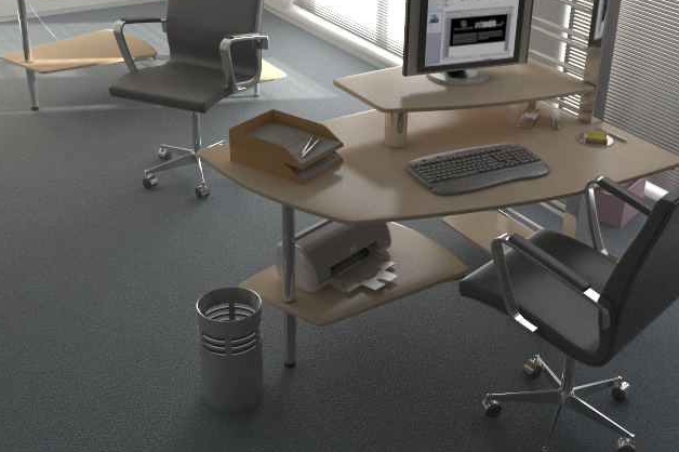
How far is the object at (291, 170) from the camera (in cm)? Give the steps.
Opposite edges: (230, 157), (342, 161)
Physical span ≈ 38.0 cm
Span in the image = sqrt((342 - 230)^2 + (161 - 157)^2) = 112 px
Focal length ≈ 960 px
Depth = focal length * physical span / span in the image = 960 * 38.0 / 112 = 325.7 cm
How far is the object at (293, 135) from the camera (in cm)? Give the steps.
Opposite edges: (235, 125), (332, 151)
Physical span ≈ 34.0 cm
Span in the image = sqrt((332 - 235)^2 + (151 - 125)^2) = 100 px
Depth = focal length * physical span / span in the image = 960 * 34.0 / 100 = 326.4 cm
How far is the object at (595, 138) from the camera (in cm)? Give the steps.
Opposite edges: (577, 137), (613, 138)
Physical span ≈ 13.2 cm
Span in the image = sqrt((613 - 577)^2 + (138 - 137)^2) = 36 px
Depth = focal length * physical span / span in the image = 960 * 13.2 / 36 = 352.0 cm
